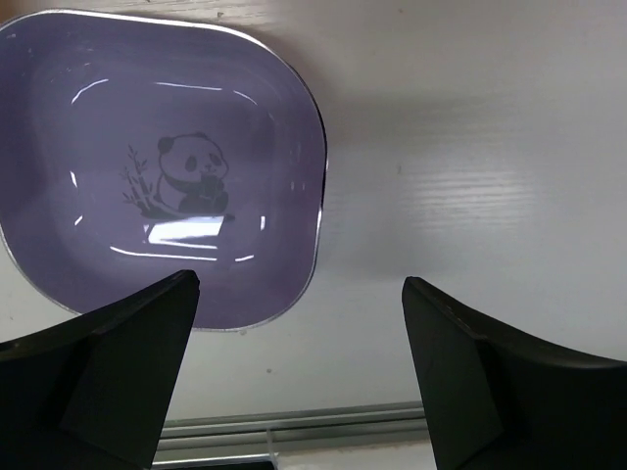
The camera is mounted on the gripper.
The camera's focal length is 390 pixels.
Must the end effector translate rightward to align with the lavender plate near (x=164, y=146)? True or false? false
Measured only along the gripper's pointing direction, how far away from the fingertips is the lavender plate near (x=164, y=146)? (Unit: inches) 2.9
